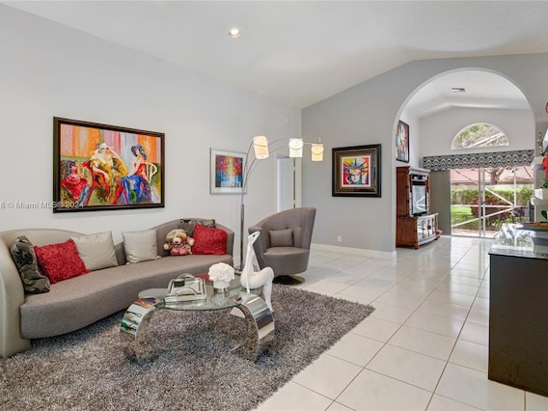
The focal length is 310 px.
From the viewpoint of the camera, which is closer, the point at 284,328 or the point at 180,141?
the point at 284,328

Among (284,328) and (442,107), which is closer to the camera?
(284,328)

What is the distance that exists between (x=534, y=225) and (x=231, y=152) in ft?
14.0

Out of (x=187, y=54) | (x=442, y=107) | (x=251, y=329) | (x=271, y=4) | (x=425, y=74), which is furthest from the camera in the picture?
(x=442, y=107)

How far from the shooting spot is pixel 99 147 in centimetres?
358

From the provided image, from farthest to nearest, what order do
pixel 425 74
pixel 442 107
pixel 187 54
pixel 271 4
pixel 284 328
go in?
pixel 442 107, pixel 425 74, pixel 187 54, pixel 271 4, pixel 284 328

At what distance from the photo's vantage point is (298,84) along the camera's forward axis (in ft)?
18.5

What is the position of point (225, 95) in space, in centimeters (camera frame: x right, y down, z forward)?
(-81, -181, 510)

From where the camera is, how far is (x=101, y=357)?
2.33 m

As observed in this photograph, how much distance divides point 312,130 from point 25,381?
5970 millimetres

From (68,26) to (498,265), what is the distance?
15.0 ft

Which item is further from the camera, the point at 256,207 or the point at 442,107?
the point at 442,107

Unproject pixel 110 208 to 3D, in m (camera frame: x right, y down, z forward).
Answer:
(-1.97, 0.04, 3.70)

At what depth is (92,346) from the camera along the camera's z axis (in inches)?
98.3

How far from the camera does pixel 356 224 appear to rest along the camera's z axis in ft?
20.1

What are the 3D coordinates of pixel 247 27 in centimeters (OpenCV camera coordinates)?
(-33, -218, 379)

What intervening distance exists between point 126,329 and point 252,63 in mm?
3965

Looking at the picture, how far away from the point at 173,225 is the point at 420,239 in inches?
216

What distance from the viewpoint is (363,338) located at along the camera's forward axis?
106 inches

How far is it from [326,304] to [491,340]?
1598mm

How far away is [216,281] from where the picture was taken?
248 cm

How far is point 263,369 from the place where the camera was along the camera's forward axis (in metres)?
2.18

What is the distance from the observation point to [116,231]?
380 centimetres
